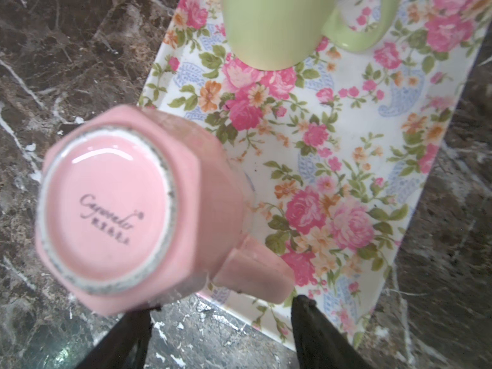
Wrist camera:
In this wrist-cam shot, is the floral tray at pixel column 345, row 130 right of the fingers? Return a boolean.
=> True
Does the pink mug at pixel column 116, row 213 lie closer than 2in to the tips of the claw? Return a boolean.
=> False
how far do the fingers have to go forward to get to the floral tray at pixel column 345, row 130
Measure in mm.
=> ~98mm
